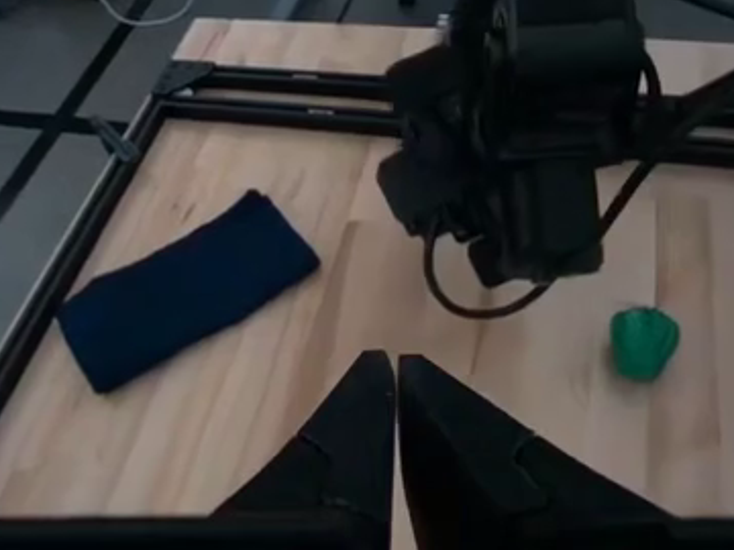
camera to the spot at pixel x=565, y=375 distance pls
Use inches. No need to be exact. 21 inches.
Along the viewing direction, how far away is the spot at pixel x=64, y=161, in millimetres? 2025 millimetres.
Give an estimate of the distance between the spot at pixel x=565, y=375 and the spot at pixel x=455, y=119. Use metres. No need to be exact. 0.22 metres.
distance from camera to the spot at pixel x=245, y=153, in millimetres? 714 millimetres.
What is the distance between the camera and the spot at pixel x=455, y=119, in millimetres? 478 millimetres.
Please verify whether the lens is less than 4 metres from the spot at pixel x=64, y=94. Yes.
